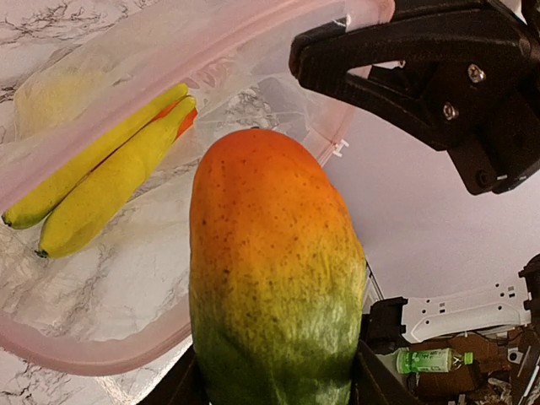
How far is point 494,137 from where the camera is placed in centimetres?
9.3

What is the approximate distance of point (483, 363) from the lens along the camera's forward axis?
200.7cm

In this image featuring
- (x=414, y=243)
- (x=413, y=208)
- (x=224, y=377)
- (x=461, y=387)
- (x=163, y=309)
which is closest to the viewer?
(x=224, y=377)

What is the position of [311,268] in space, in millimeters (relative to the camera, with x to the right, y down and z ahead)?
(9, 15, 68)

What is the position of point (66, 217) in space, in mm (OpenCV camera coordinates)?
(-146, 6, 162)

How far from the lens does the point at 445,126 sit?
10.0cm

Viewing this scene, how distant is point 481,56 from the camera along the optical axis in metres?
0.066

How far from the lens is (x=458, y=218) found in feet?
1.645

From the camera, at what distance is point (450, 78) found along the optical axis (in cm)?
8.6

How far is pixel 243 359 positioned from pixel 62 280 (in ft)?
0.800

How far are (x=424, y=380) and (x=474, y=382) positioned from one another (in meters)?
0.576

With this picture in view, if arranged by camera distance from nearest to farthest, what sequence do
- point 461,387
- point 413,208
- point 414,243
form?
point 413,208
point 414,243
point 461,387

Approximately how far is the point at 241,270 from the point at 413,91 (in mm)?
101

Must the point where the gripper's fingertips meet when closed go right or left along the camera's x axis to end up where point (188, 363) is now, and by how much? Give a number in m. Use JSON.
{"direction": "left", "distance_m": 0.028}

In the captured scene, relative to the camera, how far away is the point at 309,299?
2.65 inches

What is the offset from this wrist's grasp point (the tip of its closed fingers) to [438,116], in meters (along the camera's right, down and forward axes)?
(0.066, -0.091, 0.007)

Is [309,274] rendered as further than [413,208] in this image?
No

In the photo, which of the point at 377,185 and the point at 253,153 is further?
the point at 377,185

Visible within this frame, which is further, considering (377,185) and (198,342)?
(377,185)

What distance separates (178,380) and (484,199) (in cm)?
59.1

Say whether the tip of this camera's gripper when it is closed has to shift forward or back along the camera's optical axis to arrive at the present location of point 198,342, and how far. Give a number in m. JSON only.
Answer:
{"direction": "back", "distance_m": 0.022}

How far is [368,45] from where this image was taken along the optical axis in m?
0.074

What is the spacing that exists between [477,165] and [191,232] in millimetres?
116

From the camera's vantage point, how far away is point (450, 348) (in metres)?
0.576

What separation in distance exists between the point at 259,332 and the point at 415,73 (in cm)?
11.2

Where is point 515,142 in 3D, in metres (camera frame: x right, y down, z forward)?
(0.097, -0.027, 0.084)

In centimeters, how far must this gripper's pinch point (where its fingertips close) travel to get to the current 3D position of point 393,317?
36.4
